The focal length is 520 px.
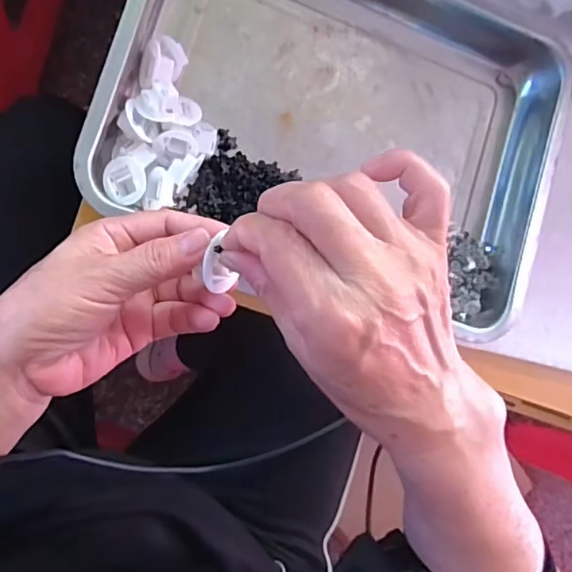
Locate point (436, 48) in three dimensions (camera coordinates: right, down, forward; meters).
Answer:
(0.127, -0.210, 0.493)

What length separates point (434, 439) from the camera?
26.7 centimetres

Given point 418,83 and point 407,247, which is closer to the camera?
point 407,247

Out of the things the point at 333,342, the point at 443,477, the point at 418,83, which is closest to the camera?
the point at 333,342

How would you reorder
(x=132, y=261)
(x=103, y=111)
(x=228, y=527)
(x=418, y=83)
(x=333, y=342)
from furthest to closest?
(x=418, y=83), (x=228, y=527), (x=103, y=111), (x=132, y=261), (x=333, y=342)

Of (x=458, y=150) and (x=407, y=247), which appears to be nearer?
(x=407, y=247)

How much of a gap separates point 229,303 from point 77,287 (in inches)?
3.18

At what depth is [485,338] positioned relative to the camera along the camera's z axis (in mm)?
460

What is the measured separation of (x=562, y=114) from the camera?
49.0 cm

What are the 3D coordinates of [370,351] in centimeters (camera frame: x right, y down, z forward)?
(3.3, 2.7, 23.3)

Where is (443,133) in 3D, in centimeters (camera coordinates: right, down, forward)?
(13.3, -13.5, 49.6)

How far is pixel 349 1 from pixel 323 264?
33.3 cm

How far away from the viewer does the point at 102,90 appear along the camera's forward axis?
344 millimetres

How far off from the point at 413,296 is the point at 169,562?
0.767 feet

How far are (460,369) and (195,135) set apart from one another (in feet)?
0.797

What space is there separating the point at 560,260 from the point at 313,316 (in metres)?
0.385

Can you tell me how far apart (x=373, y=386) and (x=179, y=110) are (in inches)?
10.01

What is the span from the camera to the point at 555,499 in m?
1.157

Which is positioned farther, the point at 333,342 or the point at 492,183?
the point at 492,183

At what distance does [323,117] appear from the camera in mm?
455

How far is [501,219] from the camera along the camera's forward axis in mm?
500

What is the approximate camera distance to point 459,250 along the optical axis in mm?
495

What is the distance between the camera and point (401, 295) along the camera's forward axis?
23.4 cm
